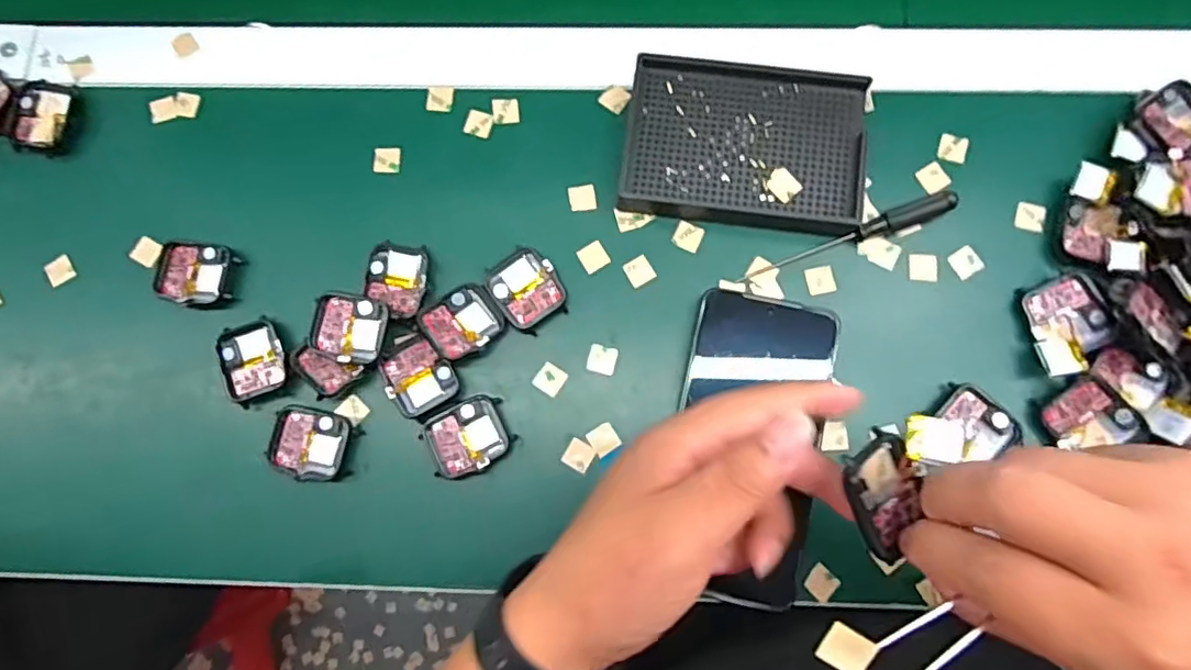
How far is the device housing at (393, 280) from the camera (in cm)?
37.3
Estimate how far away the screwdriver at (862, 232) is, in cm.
36.8
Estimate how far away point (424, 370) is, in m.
0.359
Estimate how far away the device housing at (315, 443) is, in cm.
36.3
